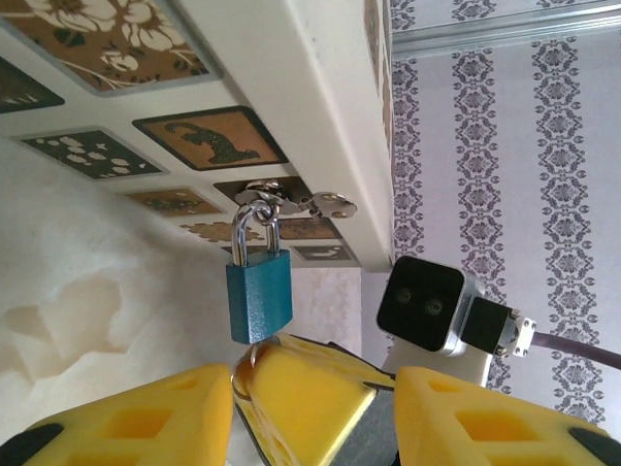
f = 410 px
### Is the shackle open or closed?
Closed

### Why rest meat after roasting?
Resting helps the meat hold on to its juices when it is sliced.

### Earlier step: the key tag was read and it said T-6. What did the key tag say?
It said T-6.

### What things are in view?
There is a teal padlock on a metal hasp, a pale panel with decorated squares, yellow gripper fingers, a black and silver device with a cable, and a patterned wall.

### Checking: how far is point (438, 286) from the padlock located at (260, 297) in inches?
4.1 in.

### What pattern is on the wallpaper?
The wallpaper has bands of dark, ornate floral motifs on a pale background.

